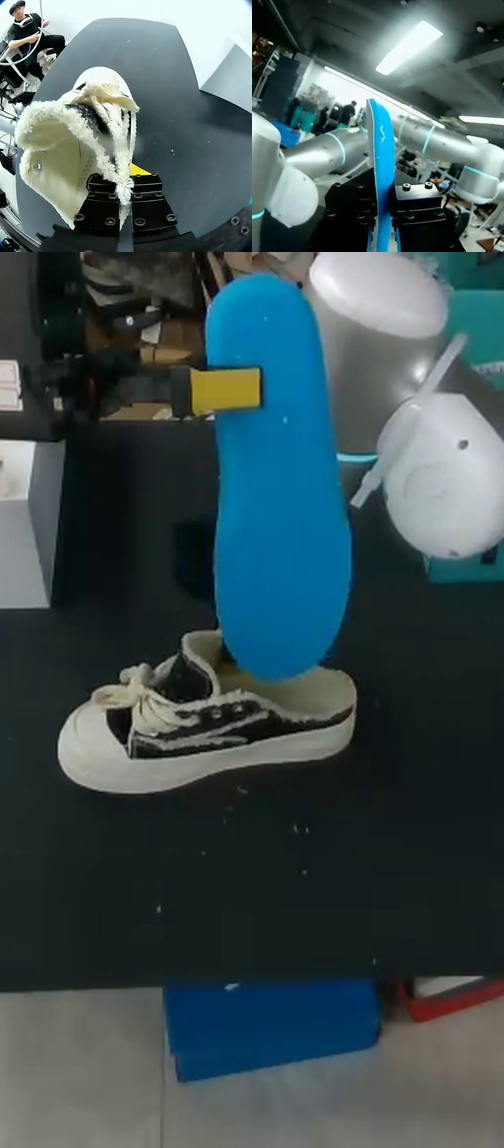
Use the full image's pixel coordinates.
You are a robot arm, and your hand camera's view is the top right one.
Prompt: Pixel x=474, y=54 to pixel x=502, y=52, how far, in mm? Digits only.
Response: 528

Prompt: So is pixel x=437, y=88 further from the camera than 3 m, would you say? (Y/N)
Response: Y.

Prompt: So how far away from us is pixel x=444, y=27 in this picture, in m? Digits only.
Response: 2.043

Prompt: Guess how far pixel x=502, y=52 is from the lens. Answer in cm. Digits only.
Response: 155.3

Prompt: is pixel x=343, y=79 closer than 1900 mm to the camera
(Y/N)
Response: N.

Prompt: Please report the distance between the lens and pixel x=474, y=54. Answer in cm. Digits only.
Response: 202.6

